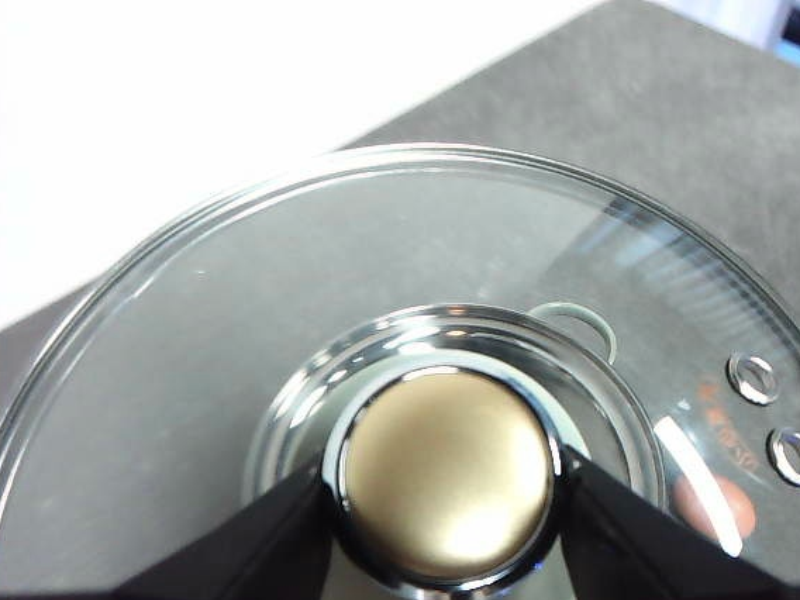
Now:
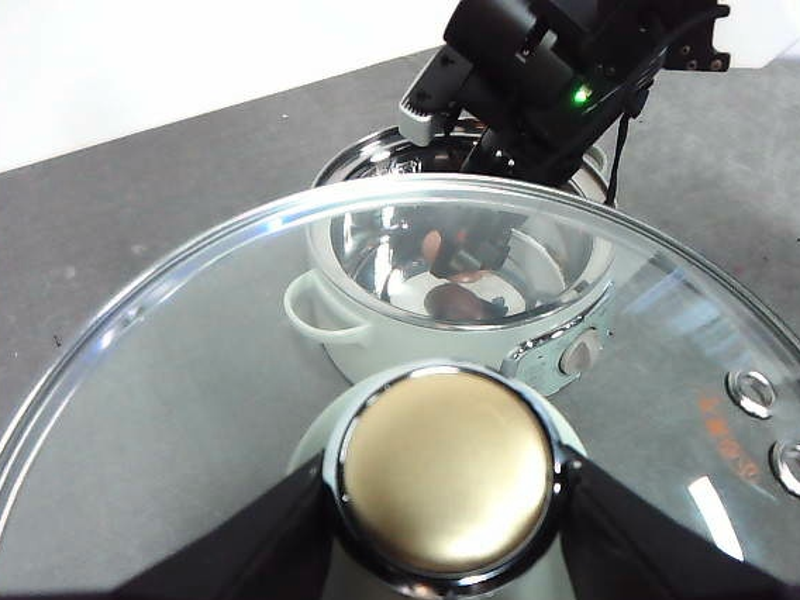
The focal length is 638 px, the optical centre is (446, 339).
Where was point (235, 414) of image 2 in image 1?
out of view
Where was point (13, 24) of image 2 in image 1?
out of view
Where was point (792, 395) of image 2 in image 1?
moved
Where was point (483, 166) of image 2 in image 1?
hidden
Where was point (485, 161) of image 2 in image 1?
hidden
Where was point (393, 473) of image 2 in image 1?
moved
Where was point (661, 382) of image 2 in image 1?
hidden
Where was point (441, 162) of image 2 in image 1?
hidden
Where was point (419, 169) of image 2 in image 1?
hidden
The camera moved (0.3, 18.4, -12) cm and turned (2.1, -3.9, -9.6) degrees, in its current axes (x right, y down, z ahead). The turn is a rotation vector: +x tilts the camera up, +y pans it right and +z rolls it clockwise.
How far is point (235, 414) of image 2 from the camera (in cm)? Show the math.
Match in image 1: out of view, so can't triangulate
Depth by eye ≈ 52.4 cm
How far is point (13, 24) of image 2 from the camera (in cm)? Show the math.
Match in image 1: out of view, so can't triangulate
Depth by eye ≈ 62.0 cm
